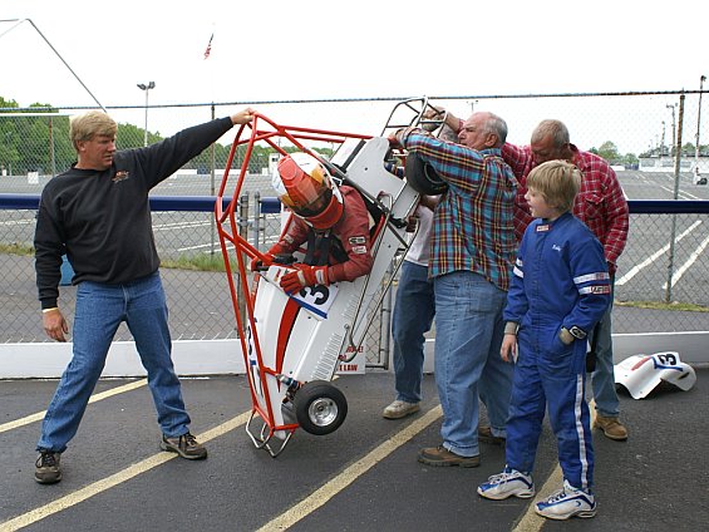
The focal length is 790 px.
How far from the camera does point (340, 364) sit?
174 inches

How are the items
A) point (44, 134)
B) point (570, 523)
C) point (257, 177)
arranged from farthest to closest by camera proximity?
point (44, 134) → point (257, 177) → point (570, 523)

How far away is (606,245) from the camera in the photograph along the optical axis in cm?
447

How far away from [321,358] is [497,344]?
3.23ft

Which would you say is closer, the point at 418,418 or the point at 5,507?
the point at 5,507

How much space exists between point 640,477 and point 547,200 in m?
1.64

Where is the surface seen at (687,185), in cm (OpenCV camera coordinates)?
(428, -104, 1022)

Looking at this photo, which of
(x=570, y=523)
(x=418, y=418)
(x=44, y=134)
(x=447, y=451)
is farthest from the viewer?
(x=44, y=134)

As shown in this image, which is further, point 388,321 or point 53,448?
point 388,321

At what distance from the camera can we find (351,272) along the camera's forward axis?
13.1ft

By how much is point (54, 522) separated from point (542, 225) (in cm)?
262

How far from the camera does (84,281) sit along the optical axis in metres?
4.01

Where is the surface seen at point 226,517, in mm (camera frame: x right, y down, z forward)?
(-592, 1163, 3619)

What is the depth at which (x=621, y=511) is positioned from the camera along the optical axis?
3747mm

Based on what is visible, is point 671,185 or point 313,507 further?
point 671,185

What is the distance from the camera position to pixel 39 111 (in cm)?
963

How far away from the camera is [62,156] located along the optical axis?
998 centimetres

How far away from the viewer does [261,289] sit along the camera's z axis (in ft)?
13.7

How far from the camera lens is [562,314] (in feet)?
11.7

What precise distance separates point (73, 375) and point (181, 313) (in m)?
3.86

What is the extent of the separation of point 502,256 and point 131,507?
2239 mm

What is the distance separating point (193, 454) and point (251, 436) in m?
0.36

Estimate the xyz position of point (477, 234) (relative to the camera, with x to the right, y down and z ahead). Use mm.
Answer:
(636, -166, 4077)
